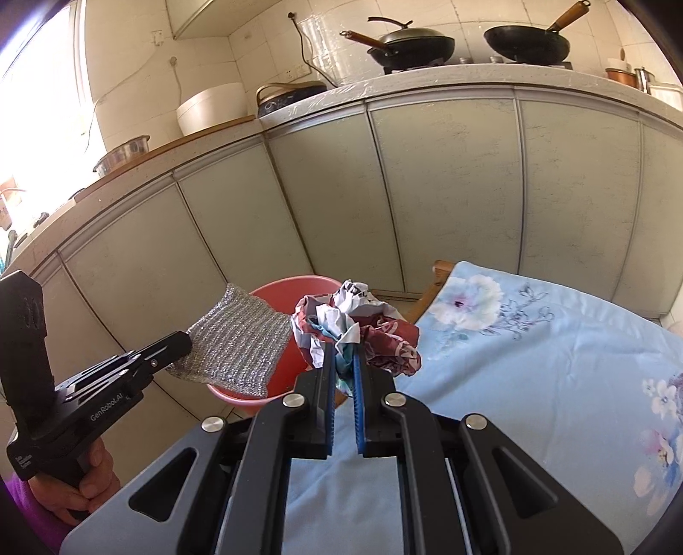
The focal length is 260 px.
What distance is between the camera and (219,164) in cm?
65.0

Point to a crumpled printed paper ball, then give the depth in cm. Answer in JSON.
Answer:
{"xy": [363, 328], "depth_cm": 12.2}

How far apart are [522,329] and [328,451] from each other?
245mm

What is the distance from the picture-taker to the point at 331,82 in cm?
102.5

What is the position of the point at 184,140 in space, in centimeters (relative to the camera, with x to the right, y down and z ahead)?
(-40.6, -36.3, 51.7)

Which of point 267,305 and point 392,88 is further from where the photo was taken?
point 392,88

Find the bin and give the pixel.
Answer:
(299, 290)

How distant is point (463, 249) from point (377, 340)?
71.2 cm

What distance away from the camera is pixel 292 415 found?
7.0 cm

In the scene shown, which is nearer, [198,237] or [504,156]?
[504,156]

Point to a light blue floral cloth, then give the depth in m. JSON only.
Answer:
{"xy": [534, 362], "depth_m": 0.191}

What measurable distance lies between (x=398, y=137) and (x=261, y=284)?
620 mm

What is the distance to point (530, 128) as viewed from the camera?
0.425 m

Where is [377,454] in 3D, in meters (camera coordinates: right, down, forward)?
(0.010, 0.049, 0.063)

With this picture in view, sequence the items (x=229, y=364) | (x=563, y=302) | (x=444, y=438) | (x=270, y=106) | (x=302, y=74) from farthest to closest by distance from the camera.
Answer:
(x=302, y=74)
(x=270, y=106)
(x=563, y=302)
(x=229, y=364)
(x=444, y=438)

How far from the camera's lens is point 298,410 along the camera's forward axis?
0.073 meters

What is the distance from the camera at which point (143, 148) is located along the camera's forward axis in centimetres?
59.3

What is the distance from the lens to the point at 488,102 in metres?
0.441

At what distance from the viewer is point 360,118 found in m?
0.620

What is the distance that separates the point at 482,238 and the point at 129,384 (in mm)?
799
